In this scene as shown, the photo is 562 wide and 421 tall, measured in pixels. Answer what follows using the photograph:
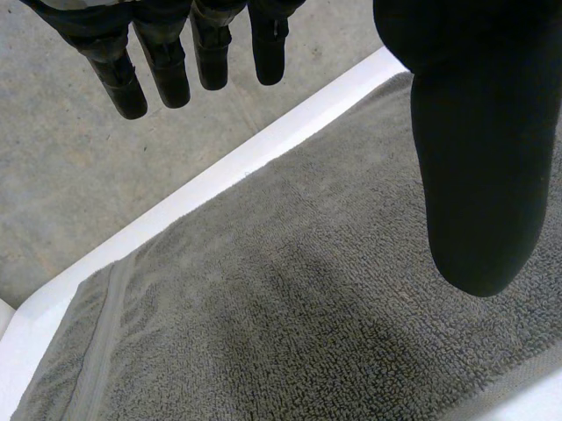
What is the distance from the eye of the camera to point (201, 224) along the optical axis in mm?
429

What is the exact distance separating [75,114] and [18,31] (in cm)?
13.8

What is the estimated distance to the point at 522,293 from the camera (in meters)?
0.159

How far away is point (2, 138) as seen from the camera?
0.559m

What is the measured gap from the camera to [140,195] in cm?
67.0

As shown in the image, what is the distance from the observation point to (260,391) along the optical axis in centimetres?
18.8

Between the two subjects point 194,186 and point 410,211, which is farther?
point 194,186

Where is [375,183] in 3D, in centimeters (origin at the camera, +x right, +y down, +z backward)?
(8.3, -2.6, -30.7)

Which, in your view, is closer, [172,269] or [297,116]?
[172,269]

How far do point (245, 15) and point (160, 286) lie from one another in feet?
1.861

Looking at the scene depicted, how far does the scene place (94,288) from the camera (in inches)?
17.31

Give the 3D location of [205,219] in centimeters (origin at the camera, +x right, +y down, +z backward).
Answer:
(-9.5, 0.8, -43.1)

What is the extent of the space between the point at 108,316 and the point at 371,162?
31.5cm

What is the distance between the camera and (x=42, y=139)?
1.908ft

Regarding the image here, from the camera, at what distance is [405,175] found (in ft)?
0.965

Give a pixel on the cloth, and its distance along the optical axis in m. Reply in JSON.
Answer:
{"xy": [290, 317], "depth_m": 0.224}

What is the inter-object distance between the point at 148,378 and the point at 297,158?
11.77 inches

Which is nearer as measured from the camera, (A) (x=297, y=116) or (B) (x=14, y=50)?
(B) (x=14, y=50)
